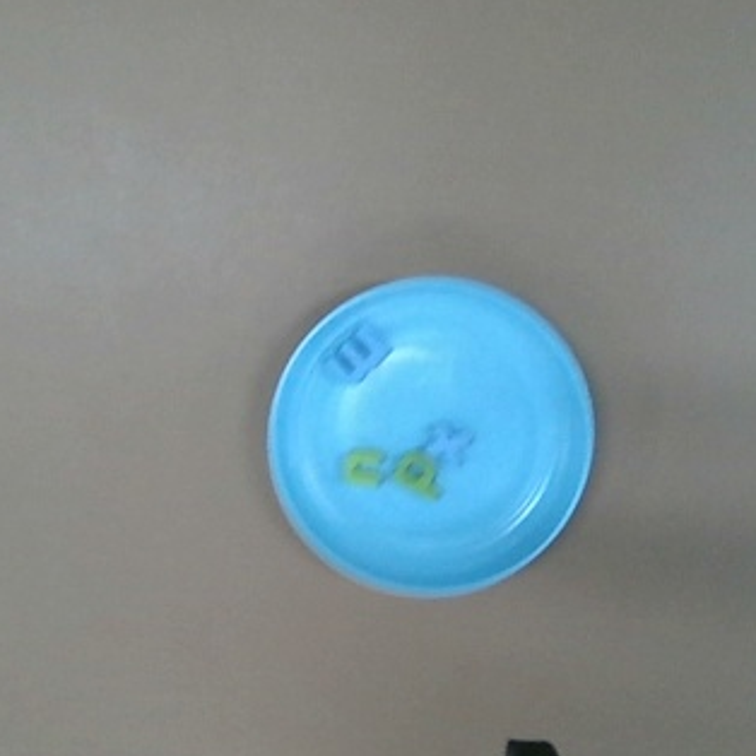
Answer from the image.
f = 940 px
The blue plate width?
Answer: Approx. 20.0 centimetres.
